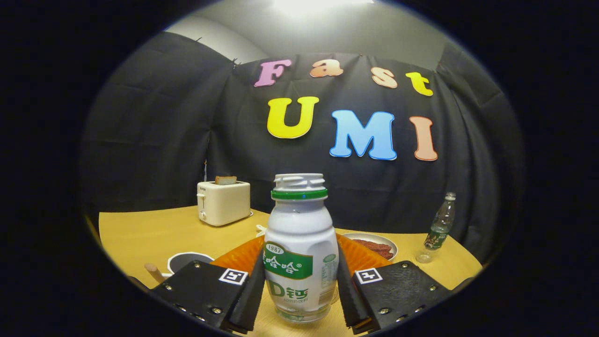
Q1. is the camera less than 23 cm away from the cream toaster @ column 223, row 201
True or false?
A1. false

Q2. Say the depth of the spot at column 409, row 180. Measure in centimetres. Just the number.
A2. 57.3

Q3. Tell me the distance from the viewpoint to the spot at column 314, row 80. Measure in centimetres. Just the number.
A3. 70.9

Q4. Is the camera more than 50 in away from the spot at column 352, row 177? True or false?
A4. false

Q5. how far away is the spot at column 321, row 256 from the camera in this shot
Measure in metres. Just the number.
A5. 0.085

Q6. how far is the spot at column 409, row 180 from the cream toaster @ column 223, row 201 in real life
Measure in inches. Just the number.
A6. 29.9

